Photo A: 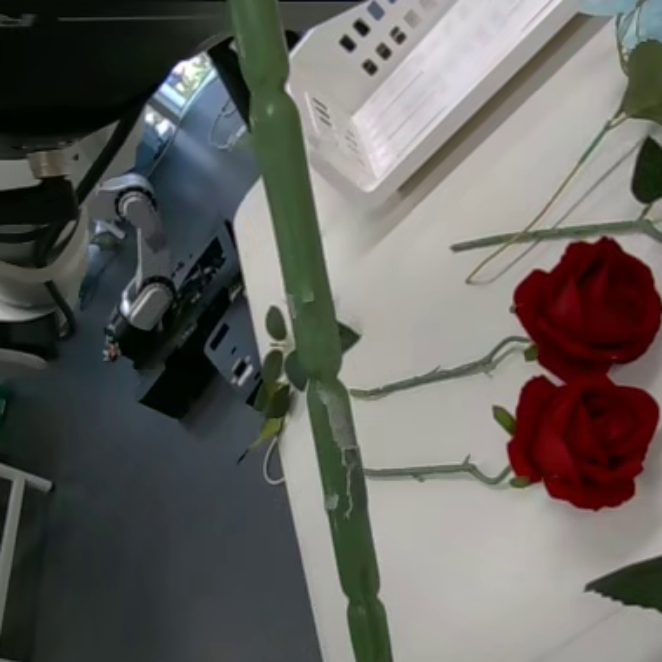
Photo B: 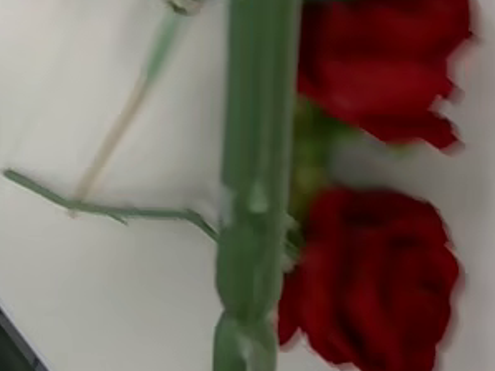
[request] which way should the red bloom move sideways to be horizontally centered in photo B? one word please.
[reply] left
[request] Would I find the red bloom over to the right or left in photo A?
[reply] right
